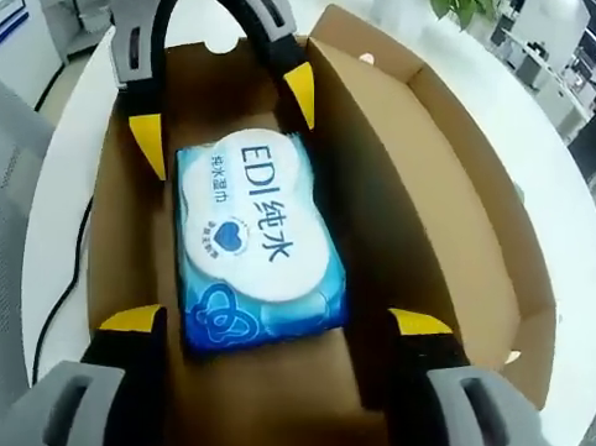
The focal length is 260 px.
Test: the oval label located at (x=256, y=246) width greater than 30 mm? Yes.
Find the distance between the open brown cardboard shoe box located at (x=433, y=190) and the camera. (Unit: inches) 5 in.
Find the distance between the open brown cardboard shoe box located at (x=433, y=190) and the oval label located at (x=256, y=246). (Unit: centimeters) 11 cm.
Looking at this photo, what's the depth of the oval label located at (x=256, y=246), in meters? 0.13 m.
